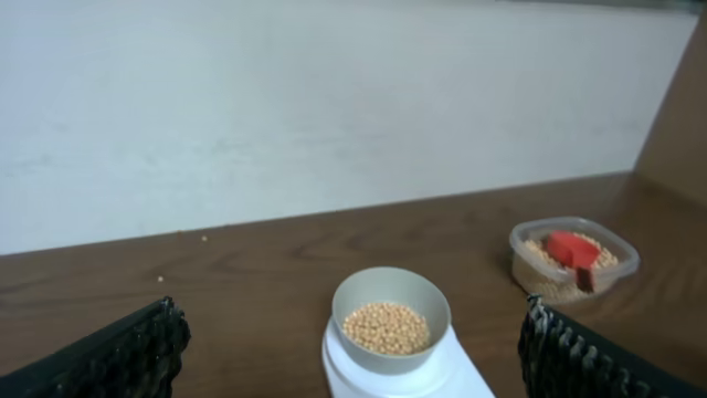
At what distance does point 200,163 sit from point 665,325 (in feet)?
2.27

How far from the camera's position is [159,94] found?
0.48 meters

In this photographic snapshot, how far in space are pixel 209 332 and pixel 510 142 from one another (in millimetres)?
642

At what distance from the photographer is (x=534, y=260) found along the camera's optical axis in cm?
46.5

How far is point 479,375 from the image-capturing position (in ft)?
1.22

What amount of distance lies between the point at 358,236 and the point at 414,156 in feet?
0.61

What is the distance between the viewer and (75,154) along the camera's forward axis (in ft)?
1.57

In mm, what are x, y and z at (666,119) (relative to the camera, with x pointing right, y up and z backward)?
(721, 185, -826)

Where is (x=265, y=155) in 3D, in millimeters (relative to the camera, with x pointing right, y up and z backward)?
(-144, 70, -568)

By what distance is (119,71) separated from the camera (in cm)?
45.1

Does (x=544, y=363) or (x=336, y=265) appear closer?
(x=544, y=363)

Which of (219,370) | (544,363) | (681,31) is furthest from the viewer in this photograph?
(681,31)

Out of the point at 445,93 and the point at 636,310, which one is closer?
the point at 636,310

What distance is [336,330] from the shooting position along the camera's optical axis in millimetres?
380

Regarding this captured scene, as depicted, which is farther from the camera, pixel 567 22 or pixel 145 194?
pixel 567 22

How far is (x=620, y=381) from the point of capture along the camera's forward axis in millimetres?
65

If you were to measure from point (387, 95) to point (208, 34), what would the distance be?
0.911ft

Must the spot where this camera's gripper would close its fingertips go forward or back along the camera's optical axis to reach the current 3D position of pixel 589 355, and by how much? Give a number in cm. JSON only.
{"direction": "back", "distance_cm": 2.3}

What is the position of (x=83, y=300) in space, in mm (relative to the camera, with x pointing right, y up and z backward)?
(-345, -127, -448)

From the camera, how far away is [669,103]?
0.82 metres

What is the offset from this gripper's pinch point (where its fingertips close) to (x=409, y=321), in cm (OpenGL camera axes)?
(5.9, -10.0, -29.9)

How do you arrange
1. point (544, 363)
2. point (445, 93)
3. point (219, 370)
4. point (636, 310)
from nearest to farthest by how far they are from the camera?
1. point (544, 363)
2. point (219, 370)
3. point (636, 310)
4. point (445, 93)

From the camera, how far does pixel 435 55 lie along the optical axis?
587mm

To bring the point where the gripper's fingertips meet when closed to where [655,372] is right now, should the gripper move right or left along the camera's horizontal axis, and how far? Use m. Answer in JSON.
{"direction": "right", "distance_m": 0.054}

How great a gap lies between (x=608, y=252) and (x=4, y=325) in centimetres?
77.9

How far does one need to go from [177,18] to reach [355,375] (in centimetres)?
46.7

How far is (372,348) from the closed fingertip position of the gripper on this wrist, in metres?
0.28
